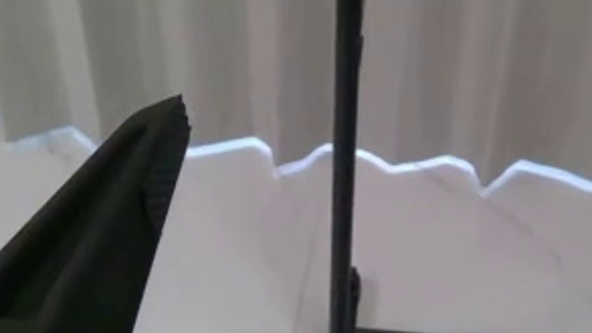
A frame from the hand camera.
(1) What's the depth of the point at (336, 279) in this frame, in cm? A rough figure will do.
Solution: About 78 centimetres.
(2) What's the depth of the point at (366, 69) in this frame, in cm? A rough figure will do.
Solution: About 129 centimetres.
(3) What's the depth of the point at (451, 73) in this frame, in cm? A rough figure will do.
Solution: About 126 centimetres.
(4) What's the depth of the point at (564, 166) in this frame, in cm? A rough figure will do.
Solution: About 133 centimetres.
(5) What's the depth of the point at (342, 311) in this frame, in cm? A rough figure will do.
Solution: About 82 centimetres.
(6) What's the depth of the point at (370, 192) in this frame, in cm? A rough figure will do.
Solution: About 127 centimetres.
